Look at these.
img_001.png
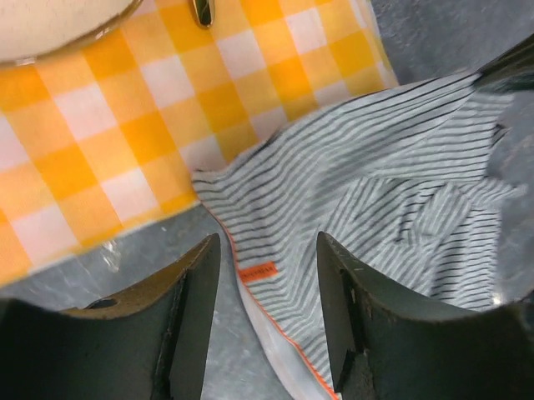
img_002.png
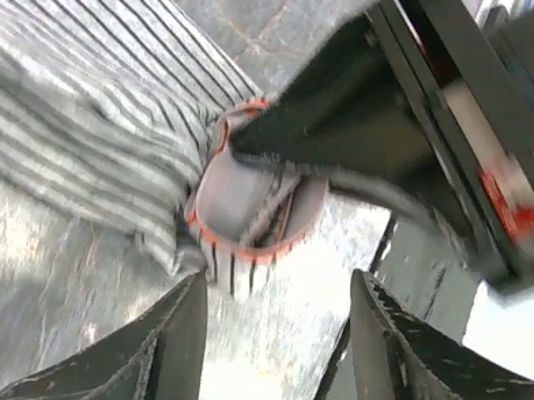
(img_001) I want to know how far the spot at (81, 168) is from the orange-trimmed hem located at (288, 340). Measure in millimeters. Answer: 189
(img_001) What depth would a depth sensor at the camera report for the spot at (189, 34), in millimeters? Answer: 198
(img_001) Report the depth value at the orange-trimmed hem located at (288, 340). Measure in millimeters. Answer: 254
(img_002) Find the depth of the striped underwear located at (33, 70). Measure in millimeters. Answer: 171
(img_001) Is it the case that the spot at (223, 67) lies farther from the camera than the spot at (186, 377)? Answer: yep
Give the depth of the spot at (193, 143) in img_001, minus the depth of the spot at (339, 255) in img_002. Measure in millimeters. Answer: -87
